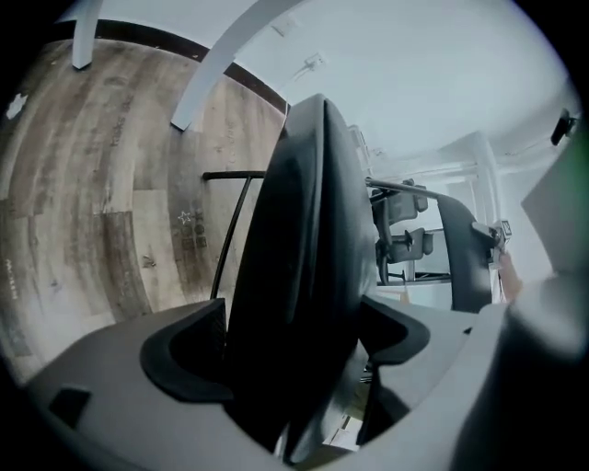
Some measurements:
Question: Work out how much farther pixel (349, 124) lies from the camera than pixel (174, 260) does.
Answer: 69.4 centimetres

Question: How far is pixel (188, 232) from where the picture was taken?
Answer: 33.4 centimetres

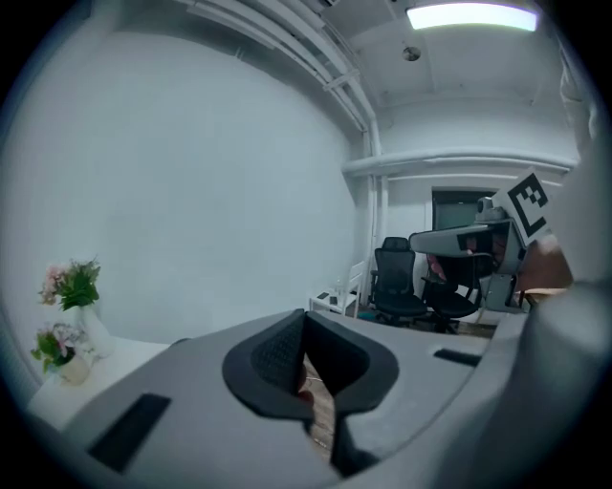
Question: Work out how much farther pixel (276, 206) lies from the camera than pixel (207, 242) does.
Answer: 36.8 centimetres

Question: How far is pixel (310, 135) from where the picture was taken?
Answer: 137.4 centimetres

